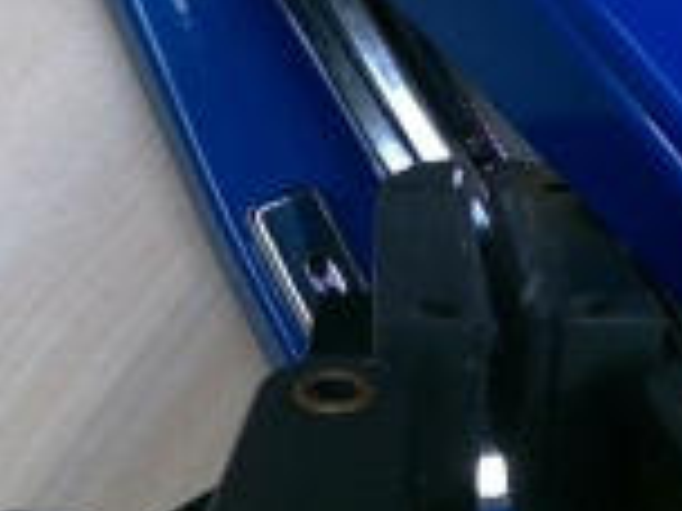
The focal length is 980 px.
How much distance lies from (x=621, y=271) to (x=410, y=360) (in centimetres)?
2.1

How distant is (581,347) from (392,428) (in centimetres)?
1.9

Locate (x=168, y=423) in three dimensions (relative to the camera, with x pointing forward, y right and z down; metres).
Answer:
(0.136, -0.023, 0.023)

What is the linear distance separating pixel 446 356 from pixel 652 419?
0.017 m

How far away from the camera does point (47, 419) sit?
13.5 centimetres

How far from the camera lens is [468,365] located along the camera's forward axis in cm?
7.8

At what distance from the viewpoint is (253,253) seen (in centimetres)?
12.2

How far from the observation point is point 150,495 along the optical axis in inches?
5.26

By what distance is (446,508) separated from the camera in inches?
3.12

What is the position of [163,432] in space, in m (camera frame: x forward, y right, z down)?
(0.136, -0.024, 0.024)

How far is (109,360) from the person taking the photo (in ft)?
0.451

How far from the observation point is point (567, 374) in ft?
0.258

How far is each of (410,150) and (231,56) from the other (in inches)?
1.11

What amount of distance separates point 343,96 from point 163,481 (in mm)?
57

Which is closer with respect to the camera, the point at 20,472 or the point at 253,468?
the point at 253,468

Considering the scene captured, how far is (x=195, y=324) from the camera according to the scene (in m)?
0.140

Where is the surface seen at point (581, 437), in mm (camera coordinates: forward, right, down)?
(80, 20, 15)

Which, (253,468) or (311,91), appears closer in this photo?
(253,468)

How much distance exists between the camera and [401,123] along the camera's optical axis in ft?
0.405

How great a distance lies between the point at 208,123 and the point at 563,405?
6.6 centimetres
